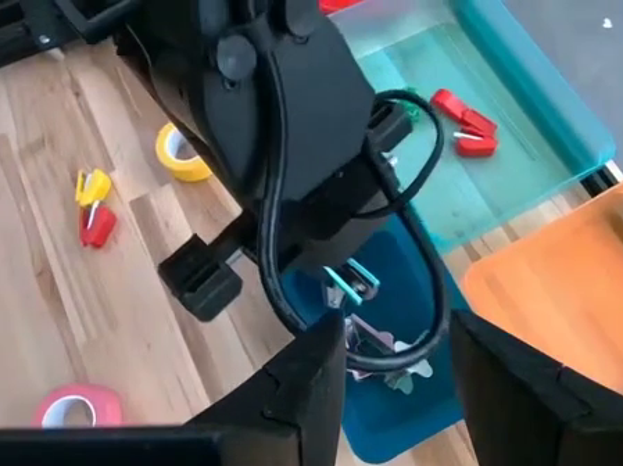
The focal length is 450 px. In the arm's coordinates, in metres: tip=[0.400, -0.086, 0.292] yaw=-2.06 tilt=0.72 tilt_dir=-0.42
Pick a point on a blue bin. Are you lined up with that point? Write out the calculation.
Blue bin: at (390, 418)
Spot straight below the gripper: (392, 391)
Gap right in the image ≈ -0.002 m
Gap up in the image ≈ -0.022 m
Image right, in the arm's axes = (cos(yaw), sin(yaw)) = (cos(-2.06), sin(-2.06)) = (-0.470, -0.883)
Image up, in the arm's axes = (-sin(yaw), cos(yaw)) = (0.883, -0.470)
Move = gap right × image right + gap up × image up = -0.002 × (-0.470, -0.883) + (-0.022) × (0.883, -0.470) = (-0.018, 0.012) m
Goal = tip + move = (0.400, -0.086) + (-0.018, 0.012) = (0.382, -0.074) m
Distance to move = √((-0.018)² + 0.012²) = 0.022 m
Lined up (within 0.02 m)? 0.022 ≥ 0.02, so no
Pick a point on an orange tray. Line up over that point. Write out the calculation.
Orange tray: at (607, 289)
Spot straight below the gripper: (392, 391)
Gap right in the image ≈ 0.200 m
Gap up in the image ≈ 0.091 m
Image right, in the arm's axes = (cos(yaw), sin(yaw)) = (cos(-2.06), sin(-2.06)) = (-0.470, -0.883)
Image up, in the arm's axes = (-sin(yaw), cos(yaw)) = (0.883, -0.470)
Move = gap right × image right + gap up × image up = 0.200 × (-0.470, -0.883) + 0.091 × (0.883, -0.470) = (-0.014, -0.219) m
Goal = tip + move = (0.400, -0.086) + (-0.014, -0.219) = (0.386, -0.305) m
Distance to move = √((-0.014)² + (-0.219)²) = 0.219 m
Lined up to begin with (within 0.02 m)? 0.219 ≥ 0.02, so no
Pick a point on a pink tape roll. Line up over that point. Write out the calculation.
Pink tape roll: at (95, 395)
Spot straight below the gripper: (392, 391)
Gap right in the image ≈ -0.247 m
Gap up in the image ≈ -0.007 m
Image right, in the arm's axes = (cos(yaw), sin(yaw)) = (cos(-2.06), sin(-2.06)) = (-0.470, -0.883)
Image up, in the arm's axes = (-sin(yaw), cos(yaw)) = (0.883, -0.470)
Move = gap right × image right + gap up × image up = -0.247 × (-0.470, -0.883) + (-0.007) × (0.883, -0.470) = (0.110, 0.221) m
Goal = tip + move = (0.400, -0.086) + (0.110, 0.221) = (0.510, 0.135) m
Distance to move = √(0.110² + 0.221²) = 0.247 m
Lined up to begin with (within 0.02 m)? 0.247 ≥ 0.02, so no
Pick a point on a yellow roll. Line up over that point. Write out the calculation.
Yellow roll: at (190, 171)
Spot straight below the gripper: (392, 391)
Gap right in the image ≈ -0.191 m
Gap up in the image ≈ 0.202 m
Image right, in the arm's axes = (cos(yaw), sin(yaw)) = (cos(-2.06), sin(-2.06)) = (-0.470, -0.883)
Image up, in the arm's axes = (-sin(yaw), cos(yaw)) = (0.883, -0.470)
Move = gap right × image right + gap up × image up = -0.191 × (-0.470, -0.883) + 0.202 × (0.883, -0.470) = (0.268, 0.074) m
Goal = tip + move = (0.400, -0.086) + (0.268, 0.074) = (0.668, -0.012) m
Distance to move = √(0.268² + 0.074²) = 0.278 m
Lined up to begin with (within 0.02 m)? 0.278 ≥ 0.02, so no
